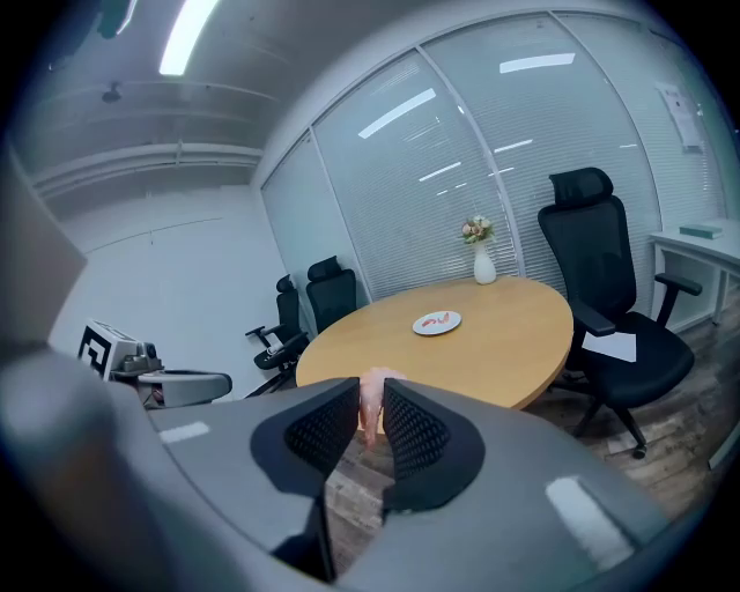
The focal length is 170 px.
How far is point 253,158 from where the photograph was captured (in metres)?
1.577

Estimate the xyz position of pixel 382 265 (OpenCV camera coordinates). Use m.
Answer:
(0.071, -0.212, 1.257)

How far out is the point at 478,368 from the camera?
287 millimetres

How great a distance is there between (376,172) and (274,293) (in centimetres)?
171.8

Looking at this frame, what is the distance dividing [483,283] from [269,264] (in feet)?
7.113

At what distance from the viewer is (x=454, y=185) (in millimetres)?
823

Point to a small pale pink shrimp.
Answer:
(372, 408)

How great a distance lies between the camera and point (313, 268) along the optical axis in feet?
4.809

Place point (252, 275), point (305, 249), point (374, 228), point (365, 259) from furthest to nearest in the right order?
point (252, 275)
point (305, 249)
point (365, 259)
point (374, 228)

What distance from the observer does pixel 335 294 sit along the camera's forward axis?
1.411 m

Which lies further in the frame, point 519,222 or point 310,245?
point 310,245

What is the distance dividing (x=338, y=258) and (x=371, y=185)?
641mm

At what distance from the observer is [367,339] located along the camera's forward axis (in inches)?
23.32

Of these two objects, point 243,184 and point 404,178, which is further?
point 243,184

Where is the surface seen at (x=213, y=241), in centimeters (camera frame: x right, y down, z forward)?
(-178.9, -60.1, 151.9)

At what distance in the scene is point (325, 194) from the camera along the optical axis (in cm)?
130.6

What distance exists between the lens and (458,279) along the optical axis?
3.150 feet

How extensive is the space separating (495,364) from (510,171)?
3.137 ft
